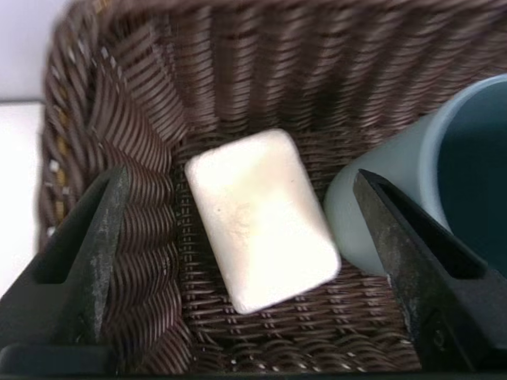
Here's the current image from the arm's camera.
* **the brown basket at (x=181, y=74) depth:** 17.2 centimetres.
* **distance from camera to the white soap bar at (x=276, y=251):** 17.5 centimetres.
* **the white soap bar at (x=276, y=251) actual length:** 8.6 centimetres.
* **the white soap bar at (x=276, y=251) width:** 6.1 centimetres.
